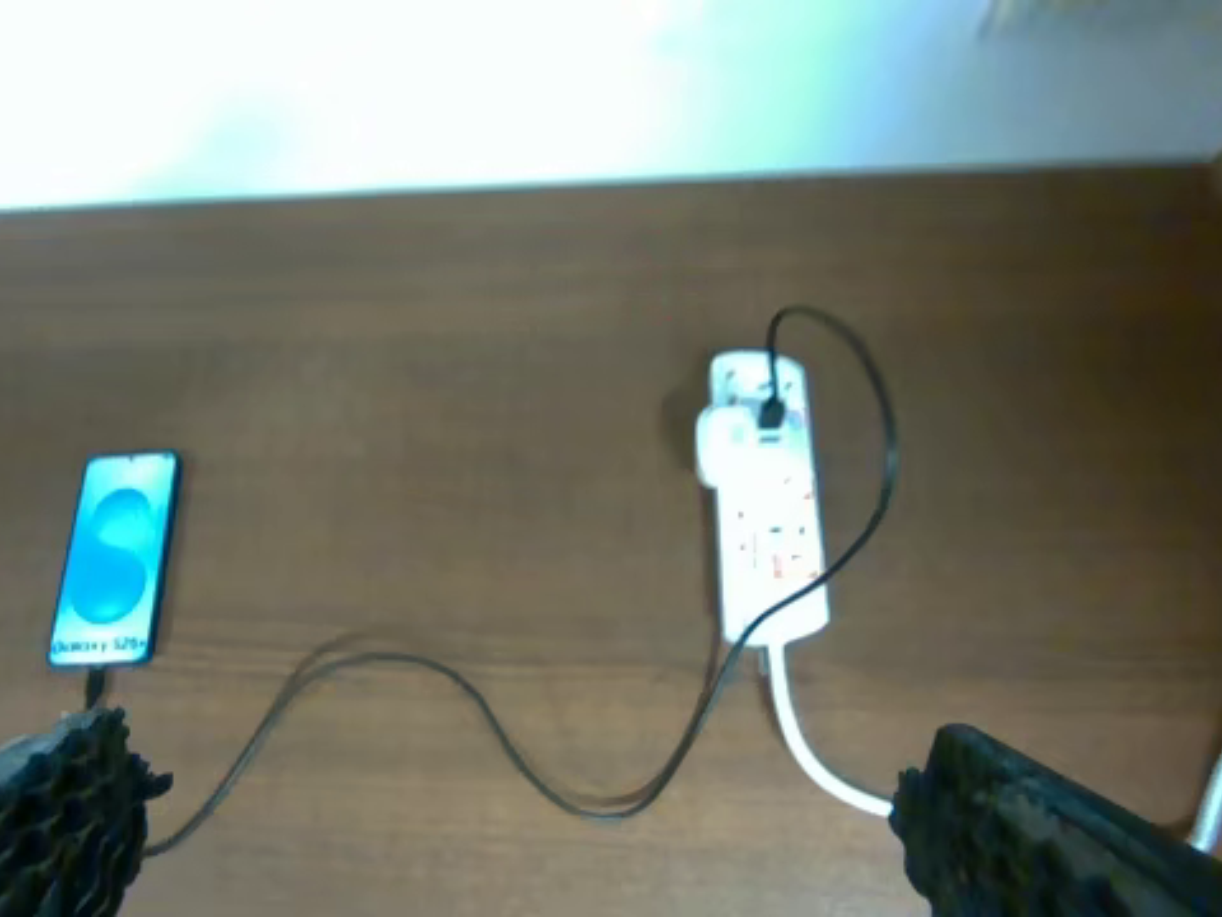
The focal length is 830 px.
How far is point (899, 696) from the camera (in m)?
0.53
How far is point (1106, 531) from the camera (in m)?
0.56
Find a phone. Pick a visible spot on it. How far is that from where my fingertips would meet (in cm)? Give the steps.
Where the fingertips would meet: at (530, 759), depth ≈ 9.5 cm
Phone: at (108, 612), depth ≈ 57.6 cm
Forward = object depth - fingertip depth = 57.6 - 9.5 = 48.1 cm
Right of the fingertips ≈ -29.7 cm
Down from the fingertips ≈ 7.5 cm
Distance = √(forward² + right² + down²) = √(48.1² + (-29.7)² + 7.5²) = 57.0 cm
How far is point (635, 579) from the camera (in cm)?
56.9
